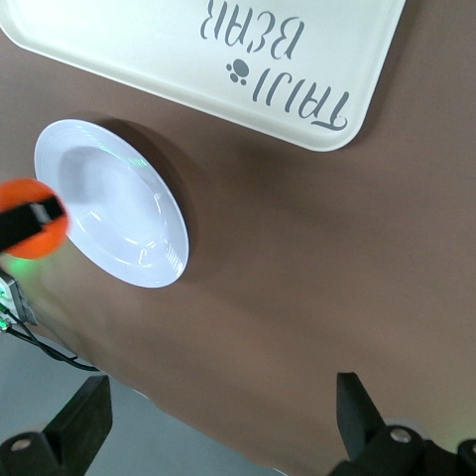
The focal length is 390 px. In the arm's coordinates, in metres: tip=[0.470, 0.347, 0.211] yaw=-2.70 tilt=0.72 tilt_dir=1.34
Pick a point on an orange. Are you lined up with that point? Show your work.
Orange: pixel (52, 236)
Spot straight below the gripper: (358, 171)
Offset right in the picture ≈ -0.231 m
Offset up in the picture ≈ -0.058 m
Picture right, in the arm's axes = (cos(yaw), sin(yaw)) = (cos(-2.70), sin(-2.70)) = (-0.904, -0.427)
Picture up, in the arm's axes = (-sin(yaw), cos(yaw)) = (0.427, -0.904)
Move = offset right * picture right + offset up * picture up = -0.231 * (-0.904, -0.427) + (-0.058) * (0.427, -0.904) = (0.184, 0.151) m
Goal = tip + move = (0.470, 0.347) + (0.184, 0.151) = (0.654, 0.498) m
Length of the move = sqrt(0.184^2 + 0.151^2) = 0.238 m
Lined up (within 0.02 m)? 0.238 >= 0.02, so no
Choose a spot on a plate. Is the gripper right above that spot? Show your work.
Plate: pixel (124, 208)
Spot straight below the gripper: (358, 171)
Offset right in the picture ≈ -0.266 m
Offset up in the picture ≈ -0.108 m
Picture right, in the arm's axes = (cos(yaw), sin(yaw)) = (cos(-2.70), sin(-2.70)) = (-0.904, -0.427)
Picture up, in the arm's axes = (-sin(yaw), cos(yaw)) = (0.427, -0.904)
Move = offset right * picture right + offset up * picture up = -0.266 * (-0.904, -0.427) + (-0.108) * (0.427, -0.904) = (0.194, 0.211) m
Goal = tip + move = (0.470, 0.347) + (0.194, 0.211) = (0.664, 0.558) m
Length of the move = sqrt(0.194^2 + 0.211^2) = 0.287 m
Lined up (within 0.02 m)? 0.287 >= 0.02, so no
